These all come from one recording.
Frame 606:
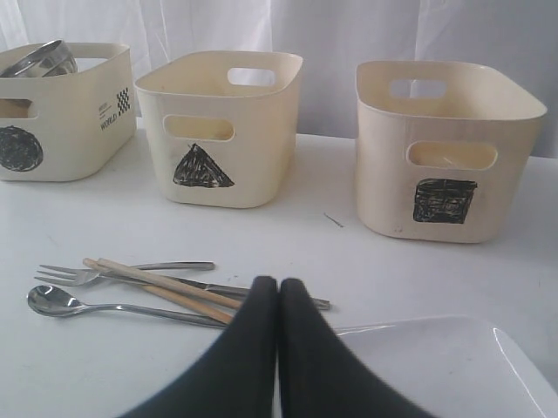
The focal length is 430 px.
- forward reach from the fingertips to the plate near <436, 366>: 15.3 cm.
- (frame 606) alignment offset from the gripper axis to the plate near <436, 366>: 12.0 cm right, then 16.3 cm down.
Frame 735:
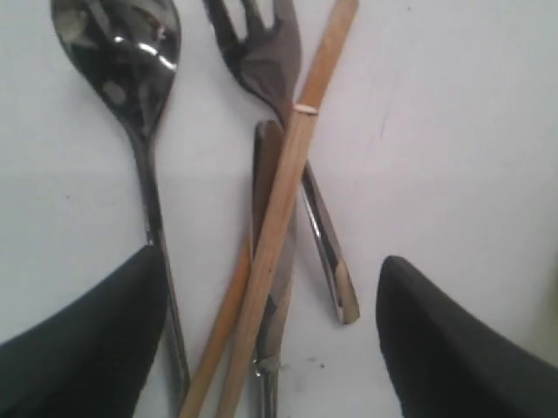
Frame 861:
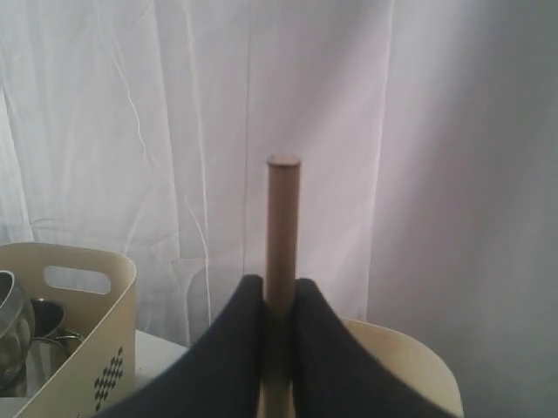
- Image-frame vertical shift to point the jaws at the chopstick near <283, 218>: Up.
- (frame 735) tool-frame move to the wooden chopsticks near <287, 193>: 0.4 cm right, then 2.2 cm up, then 3.0 cm forward.
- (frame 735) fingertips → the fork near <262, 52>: 7.6 cm.
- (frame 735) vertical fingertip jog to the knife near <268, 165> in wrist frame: 3.1 cm up.
